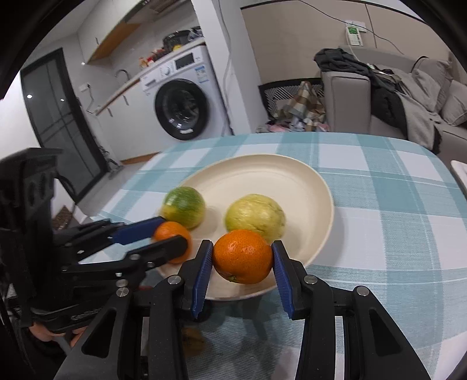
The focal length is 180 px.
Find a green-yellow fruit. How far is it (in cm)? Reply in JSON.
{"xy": [256, 212], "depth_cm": 13.7}
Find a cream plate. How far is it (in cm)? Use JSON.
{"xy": [302, 193], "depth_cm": 19.4}
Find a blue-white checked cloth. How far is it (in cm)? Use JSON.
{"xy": [391, 234], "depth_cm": 13.1}
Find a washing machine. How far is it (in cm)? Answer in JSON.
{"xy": [182, 99], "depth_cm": 124.3}
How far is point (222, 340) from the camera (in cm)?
11.0
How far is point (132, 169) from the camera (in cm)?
175.2
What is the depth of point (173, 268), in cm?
15.1
